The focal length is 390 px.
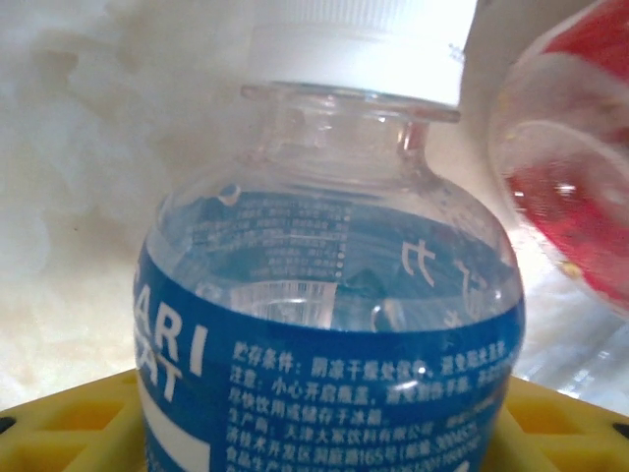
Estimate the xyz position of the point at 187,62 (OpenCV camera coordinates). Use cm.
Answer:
(-3.6, -5.3, 11.4)

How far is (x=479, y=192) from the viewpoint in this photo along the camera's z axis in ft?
0.406

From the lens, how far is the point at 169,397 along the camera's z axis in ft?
0.176

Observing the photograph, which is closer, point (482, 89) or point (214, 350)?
point (214, 350)

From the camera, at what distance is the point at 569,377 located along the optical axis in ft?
0.473

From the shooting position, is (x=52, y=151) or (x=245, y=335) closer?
(x=245, y=335)

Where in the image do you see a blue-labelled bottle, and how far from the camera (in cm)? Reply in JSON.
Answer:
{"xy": [334, 334], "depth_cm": 4.7}

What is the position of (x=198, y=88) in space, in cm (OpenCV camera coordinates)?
(-3.3, -4.5, 11.7)

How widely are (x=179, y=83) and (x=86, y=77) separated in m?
0.028

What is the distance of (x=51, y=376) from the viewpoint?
147mm

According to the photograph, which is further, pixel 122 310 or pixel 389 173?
pixel 122 310

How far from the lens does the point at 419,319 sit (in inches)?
1.95

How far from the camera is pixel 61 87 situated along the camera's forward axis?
0.383 feet

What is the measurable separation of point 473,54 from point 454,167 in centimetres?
3.3

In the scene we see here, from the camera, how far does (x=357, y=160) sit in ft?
0.217

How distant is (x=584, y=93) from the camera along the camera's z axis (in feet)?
0.224

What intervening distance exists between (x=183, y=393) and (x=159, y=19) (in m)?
0.107

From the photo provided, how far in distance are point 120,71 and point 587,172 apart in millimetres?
125
